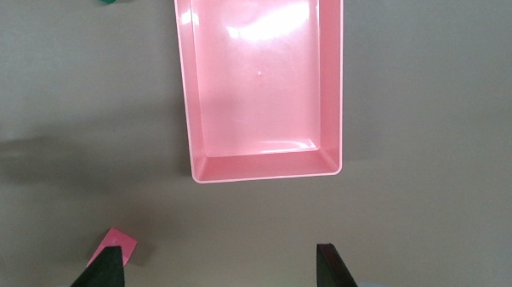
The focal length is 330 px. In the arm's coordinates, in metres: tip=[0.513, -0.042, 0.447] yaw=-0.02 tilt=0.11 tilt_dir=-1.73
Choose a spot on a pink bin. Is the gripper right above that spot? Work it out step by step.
Pink bin: at (257, 170)
Spot straight below the gripper: (237, 106)
Gap right in the image ≈ 0.033 m
Gap up in the image ≈ -0.099 m
Image right, in the arm's axes = (cos(yaw), sin(yaw)) = (cos(-0.02), sin(-0.02)) = (1.000, -0.020)
Image up, in the arm's axes = (-sin(yaw), cos(yaw)) = (0.020, 1.000)
Move = gap right × image right + gap up × image up = 0.033 × (1.000, -0.020) + (-0.099) × (0.020, 1.000) = (0.031, -0.100) m
New position = tip + move = (0.513, -0.042) + (0.031, -0.100) = (0.544, -0.142) m
Distance to move = √(0.031² + (-0.100)²) = 0.105 m
Lined up (within 0.02 m)? 0.105 ≥ 0.02, so no
